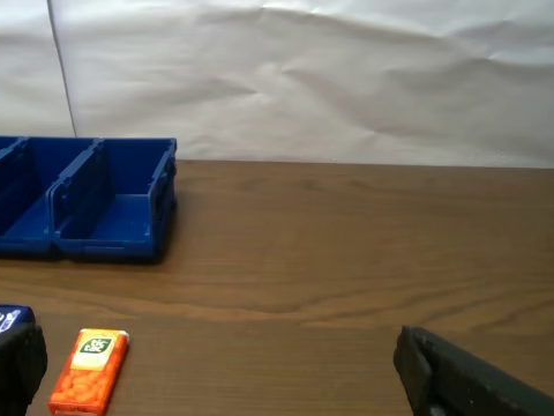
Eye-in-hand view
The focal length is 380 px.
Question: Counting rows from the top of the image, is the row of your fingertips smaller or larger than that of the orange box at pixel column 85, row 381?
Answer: smaller

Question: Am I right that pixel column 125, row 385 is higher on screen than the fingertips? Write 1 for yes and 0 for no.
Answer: 0

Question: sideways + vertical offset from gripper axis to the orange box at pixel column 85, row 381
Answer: 9.6 centimetres left and 14.8 centimetres down

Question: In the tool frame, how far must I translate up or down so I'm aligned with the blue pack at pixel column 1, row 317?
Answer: 13.9 centimetres down

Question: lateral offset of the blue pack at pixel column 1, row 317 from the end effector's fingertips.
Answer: 17.8 centimetres left

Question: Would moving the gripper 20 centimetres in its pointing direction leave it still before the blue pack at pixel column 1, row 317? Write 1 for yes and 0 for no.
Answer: 0

